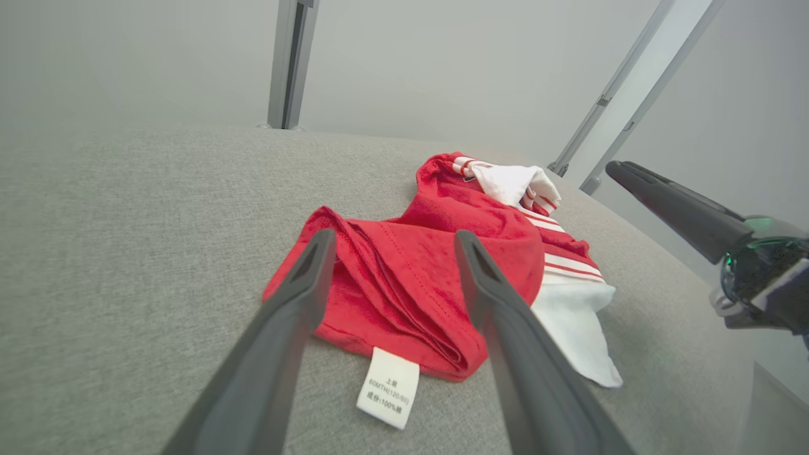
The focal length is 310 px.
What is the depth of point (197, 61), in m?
0.504
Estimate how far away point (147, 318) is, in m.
0.140
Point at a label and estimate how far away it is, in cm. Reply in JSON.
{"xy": [387, 387], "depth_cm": 14.6}
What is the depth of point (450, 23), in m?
0.674
